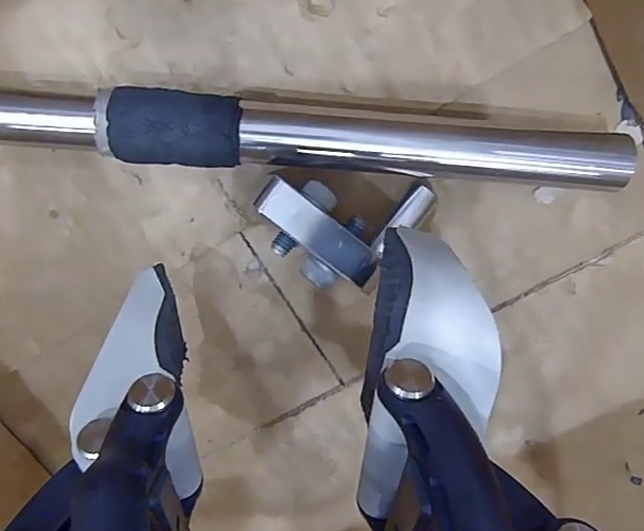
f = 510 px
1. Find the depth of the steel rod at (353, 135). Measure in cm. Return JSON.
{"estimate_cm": 13.7}
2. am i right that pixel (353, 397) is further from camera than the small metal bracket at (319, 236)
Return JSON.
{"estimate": true}
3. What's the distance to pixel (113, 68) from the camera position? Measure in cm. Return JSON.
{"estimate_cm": 14.3}
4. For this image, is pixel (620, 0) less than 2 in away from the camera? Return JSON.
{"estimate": false}
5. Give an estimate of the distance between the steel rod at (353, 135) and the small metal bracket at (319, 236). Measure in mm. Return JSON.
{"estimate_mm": 29}
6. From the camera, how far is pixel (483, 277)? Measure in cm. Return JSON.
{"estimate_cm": 16.2}
